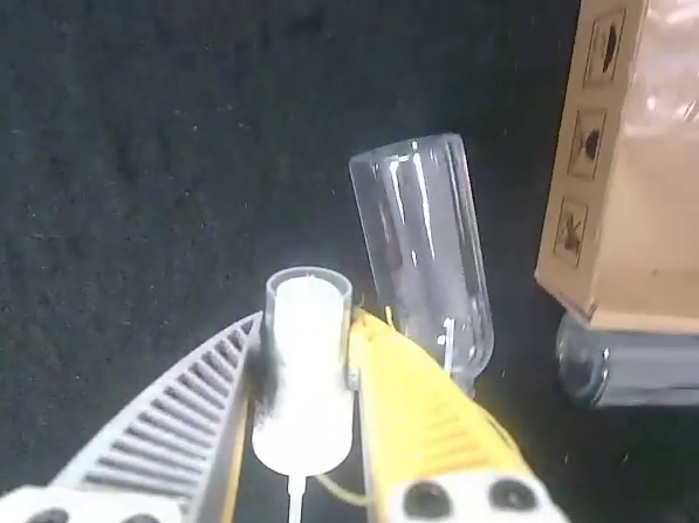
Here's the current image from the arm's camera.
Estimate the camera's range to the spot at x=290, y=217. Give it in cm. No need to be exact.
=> 24 centimeters
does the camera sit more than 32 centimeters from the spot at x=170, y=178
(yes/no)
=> no
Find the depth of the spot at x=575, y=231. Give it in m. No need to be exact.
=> 0.21 meters
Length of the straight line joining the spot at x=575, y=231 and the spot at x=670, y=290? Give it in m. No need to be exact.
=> 0.05 meters
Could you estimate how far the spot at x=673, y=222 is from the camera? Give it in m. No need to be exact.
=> 0.23 meters
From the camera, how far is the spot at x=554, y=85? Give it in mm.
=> 224 millimeters
